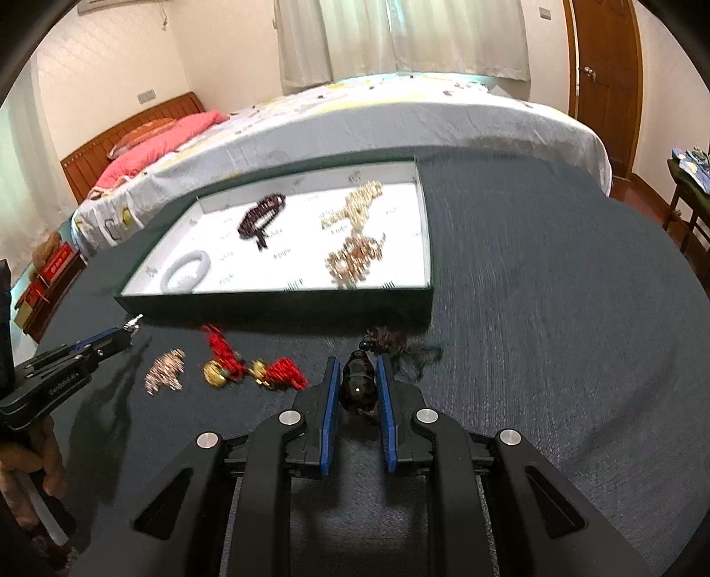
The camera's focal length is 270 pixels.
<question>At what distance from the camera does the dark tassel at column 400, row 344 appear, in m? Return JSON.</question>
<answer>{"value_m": 0.157}</answer>
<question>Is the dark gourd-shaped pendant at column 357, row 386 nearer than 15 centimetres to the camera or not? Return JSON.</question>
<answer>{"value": true}</answer>
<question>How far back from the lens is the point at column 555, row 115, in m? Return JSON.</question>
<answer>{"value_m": 0.355}</answer>
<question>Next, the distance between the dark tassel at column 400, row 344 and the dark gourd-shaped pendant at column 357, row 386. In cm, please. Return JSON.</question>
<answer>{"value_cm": 5.4}</answer>
